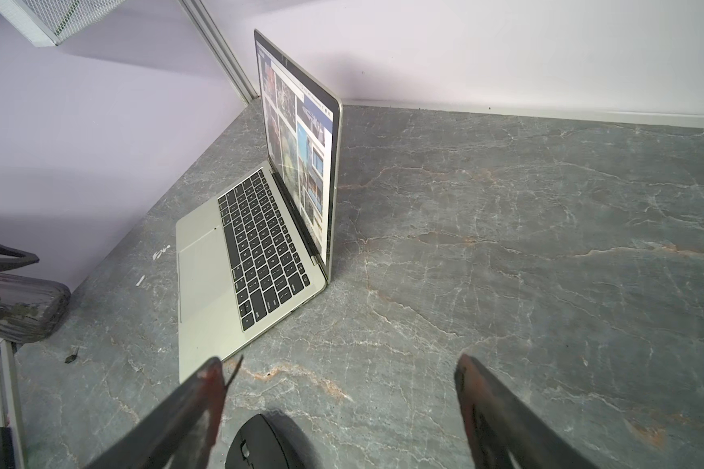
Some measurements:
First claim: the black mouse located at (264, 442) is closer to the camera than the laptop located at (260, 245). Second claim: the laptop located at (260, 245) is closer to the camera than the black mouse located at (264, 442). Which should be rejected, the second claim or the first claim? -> the second claim
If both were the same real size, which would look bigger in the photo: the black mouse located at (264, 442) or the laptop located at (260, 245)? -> the black mouse
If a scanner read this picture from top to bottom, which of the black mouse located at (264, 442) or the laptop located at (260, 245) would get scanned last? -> the black mouse
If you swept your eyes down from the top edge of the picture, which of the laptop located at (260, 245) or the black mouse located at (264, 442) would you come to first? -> the laptop
